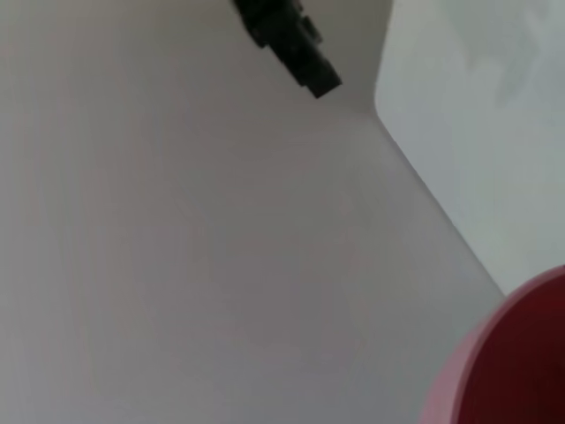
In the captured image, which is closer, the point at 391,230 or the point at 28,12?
the point at 391,230

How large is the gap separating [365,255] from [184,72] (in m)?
0.336

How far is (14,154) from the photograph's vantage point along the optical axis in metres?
0.641

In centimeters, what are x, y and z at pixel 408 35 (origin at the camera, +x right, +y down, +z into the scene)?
(13.3, -18.0, 54.7)

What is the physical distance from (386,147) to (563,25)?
0.291 meters

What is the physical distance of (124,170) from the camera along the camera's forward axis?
62.1 cm

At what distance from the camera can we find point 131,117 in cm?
66.1

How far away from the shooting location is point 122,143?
0.641 metres

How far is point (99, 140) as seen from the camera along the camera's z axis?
644mm

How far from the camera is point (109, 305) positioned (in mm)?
540

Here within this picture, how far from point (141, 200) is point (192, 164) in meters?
0.072

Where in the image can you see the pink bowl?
(499, 372)

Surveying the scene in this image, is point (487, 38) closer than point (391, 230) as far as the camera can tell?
Yes

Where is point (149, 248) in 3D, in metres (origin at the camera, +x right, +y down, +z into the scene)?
(-0.134, 0.036, 0.569)

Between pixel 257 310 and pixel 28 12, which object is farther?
pixel 28 12

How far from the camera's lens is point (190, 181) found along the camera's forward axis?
24.12 inches

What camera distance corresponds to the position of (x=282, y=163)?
62.6 cm

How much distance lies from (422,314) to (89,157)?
41.0cm
